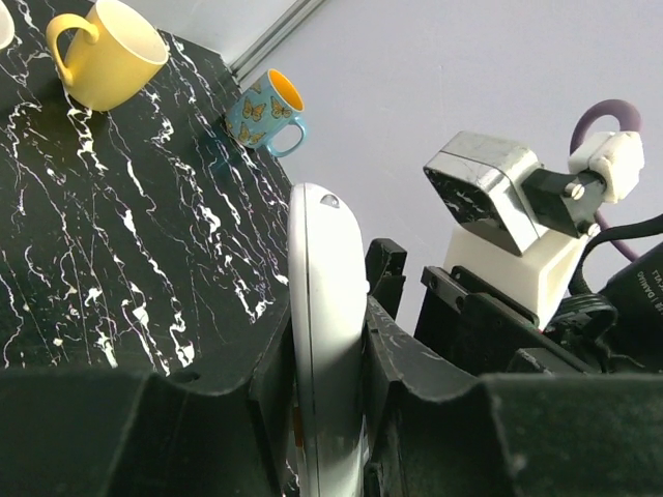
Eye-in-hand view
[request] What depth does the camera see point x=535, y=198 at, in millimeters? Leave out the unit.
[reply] 150
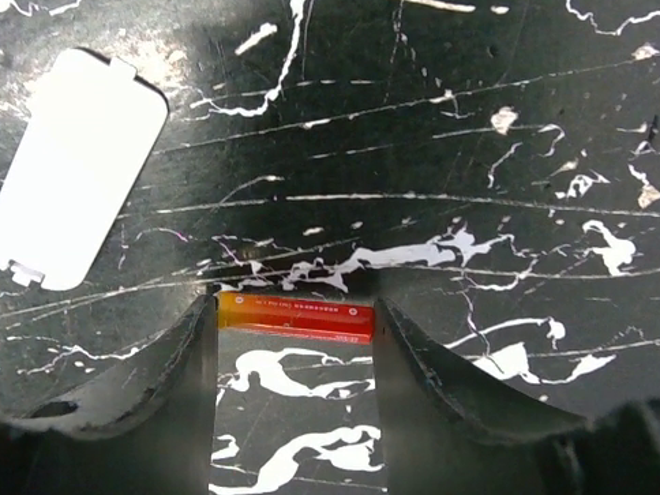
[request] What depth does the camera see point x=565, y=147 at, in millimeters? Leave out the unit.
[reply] 142
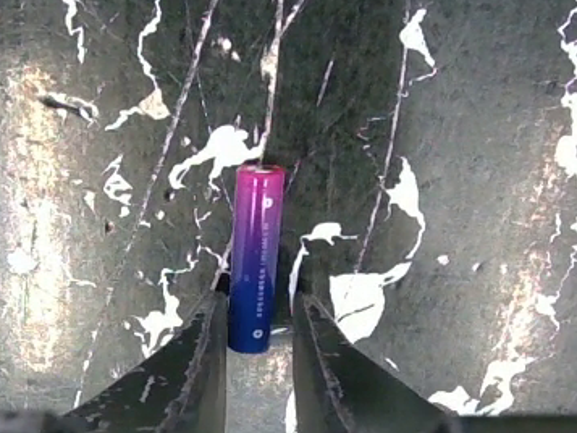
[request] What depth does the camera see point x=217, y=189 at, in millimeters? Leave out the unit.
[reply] 144
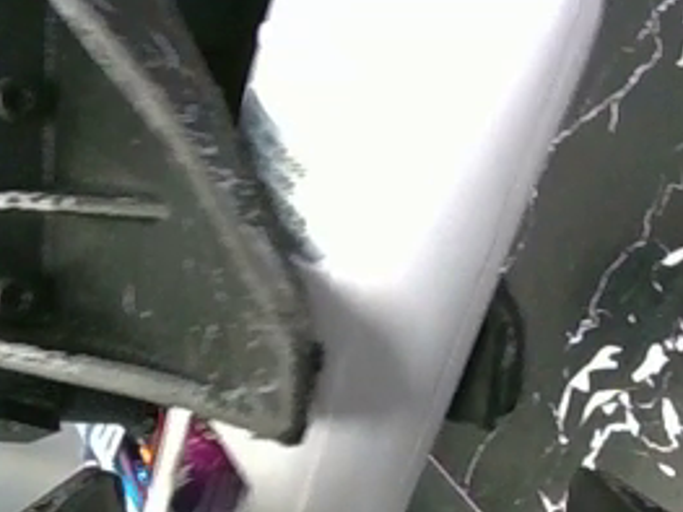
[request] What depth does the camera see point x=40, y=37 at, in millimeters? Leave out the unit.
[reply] 161
